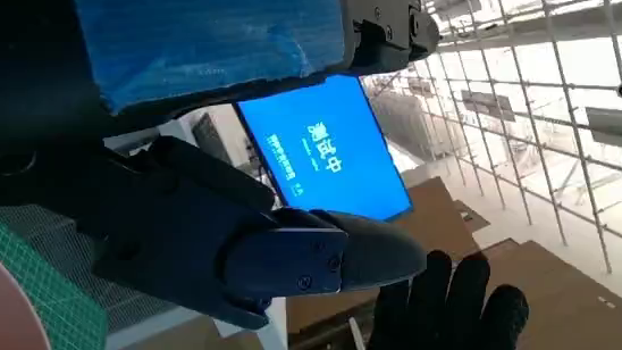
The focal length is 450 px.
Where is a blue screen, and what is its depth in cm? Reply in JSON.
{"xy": [326, 152], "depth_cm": 124.0}
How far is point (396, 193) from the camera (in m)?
1.289
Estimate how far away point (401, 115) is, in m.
5.663
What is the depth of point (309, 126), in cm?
122.1
